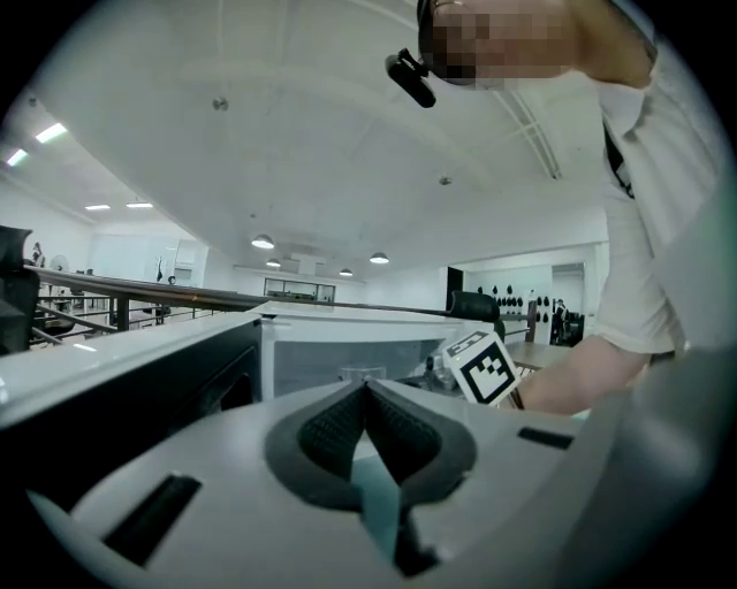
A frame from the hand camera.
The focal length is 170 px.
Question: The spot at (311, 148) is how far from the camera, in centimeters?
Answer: approximately 243.4 centimeters

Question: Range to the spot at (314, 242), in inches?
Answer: approximately 247.2 inches

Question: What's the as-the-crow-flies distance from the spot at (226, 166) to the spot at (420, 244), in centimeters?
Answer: approximately 510.6 centimeters

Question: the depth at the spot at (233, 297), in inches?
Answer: approximately 23.5 inches

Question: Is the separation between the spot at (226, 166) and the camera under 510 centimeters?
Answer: yes

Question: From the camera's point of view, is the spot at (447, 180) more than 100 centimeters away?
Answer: yes

